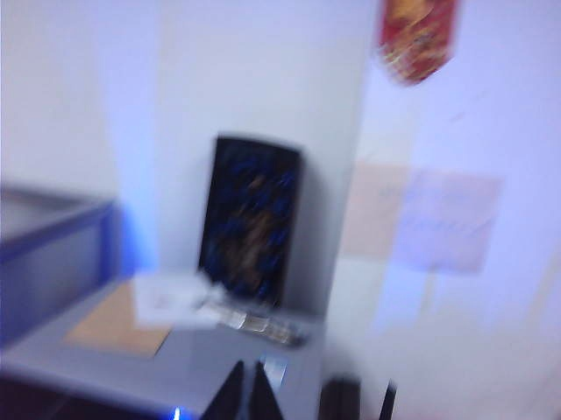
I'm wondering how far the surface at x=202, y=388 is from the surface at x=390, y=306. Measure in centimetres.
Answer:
The surface at x=390, y=306 and the surface at x=202, y=388 sit about 46.6 centimetres from each other.
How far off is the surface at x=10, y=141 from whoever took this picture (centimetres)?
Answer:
The surface at x=10, y=141 sits 110.9 centimetres from the camera.
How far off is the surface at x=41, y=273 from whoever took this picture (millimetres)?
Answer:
The distance between the lens and the surface at x=41, y=273 is 846 millimetres.
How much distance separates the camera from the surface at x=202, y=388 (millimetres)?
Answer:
The surface at x=202, y=388 has a depth from the camera of 561 millimetres.
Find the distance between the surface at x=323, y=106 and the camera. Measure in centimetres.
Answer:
Along the camera's viewing axis, the surface at x=323, y=106 is 98.0 centimetres out.
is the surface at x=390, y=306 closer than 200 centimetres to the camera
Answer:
Yes
